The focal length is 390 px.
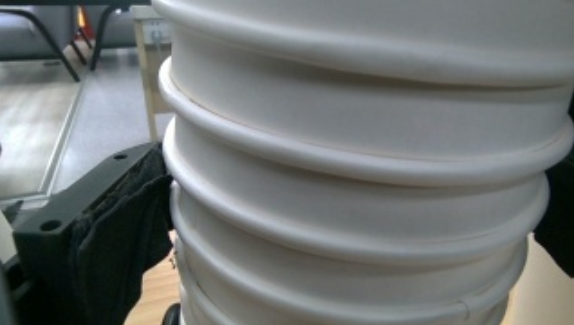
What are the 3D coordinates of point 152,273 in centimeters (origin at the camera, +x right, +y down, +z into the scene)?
(-10.8, 9.0, 32.7)

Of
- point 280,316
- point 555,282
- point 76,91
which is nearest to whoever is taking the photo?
point 280,316

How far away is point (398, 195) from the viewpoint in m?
0.05

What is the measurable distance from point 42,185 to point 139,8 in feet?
2.92

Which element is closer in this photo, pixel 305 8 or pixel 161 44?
pixel 305 8

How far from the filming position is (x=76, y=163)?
1.85 m

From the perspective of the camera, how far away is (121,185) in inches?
3.13

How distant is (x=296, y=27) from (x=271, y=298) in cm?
4.0

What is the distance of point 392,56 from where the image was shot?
4.3 cm

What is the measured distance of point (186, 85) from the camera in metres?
0.06

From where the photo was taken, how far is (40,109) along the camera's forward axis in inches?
95.45

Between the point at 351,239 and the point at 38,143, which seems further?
the point at 38,143

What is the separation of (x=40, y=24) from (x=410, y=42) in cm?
330.6

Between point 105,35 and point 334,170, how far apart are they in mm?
3452

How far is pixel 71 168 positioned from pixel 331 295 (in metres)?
2.00

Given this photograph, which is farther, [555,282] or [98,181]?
[555,282]

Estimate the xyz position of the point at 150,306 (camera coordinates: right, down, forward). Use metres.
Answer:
(-0.100, 0.106, 0.298)

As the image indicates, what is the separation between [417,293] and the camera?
2.34 inches

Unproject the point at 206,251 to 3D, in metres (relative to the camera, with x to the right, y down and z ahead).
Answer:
(-0.013, 0.015, 0.067)

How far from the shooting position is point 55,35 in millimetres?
2861

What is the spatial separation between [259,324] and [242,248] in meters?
0.01

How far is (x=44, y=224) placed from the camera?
65 millimetres

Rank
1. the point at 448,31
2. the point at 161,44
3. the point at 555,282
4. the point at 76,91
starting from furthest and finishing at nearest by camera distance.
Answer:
the point at 76,91 > the point at 161,44 > the point at 555,282 > the point at 448,31
